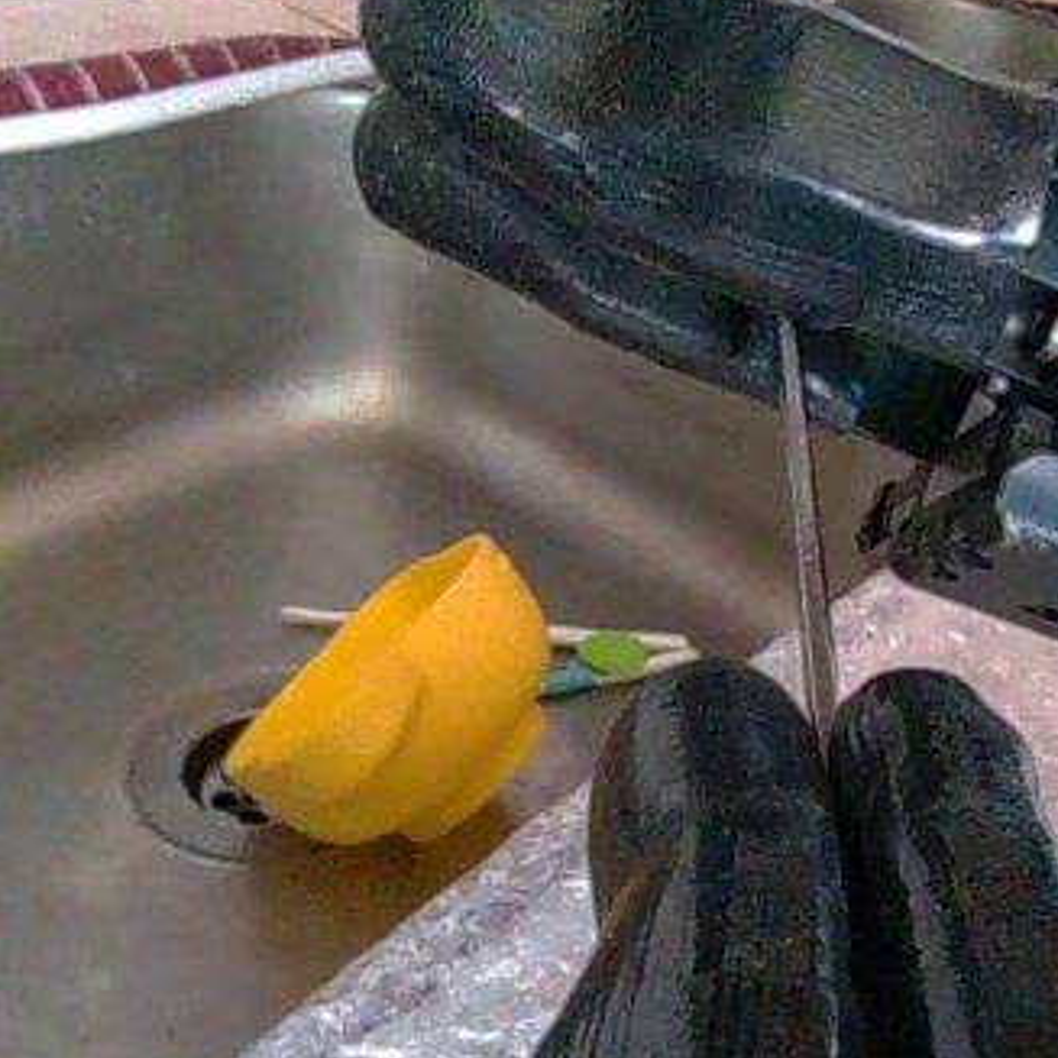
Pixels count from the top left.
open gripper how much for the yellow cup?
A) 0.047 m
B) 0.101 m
B
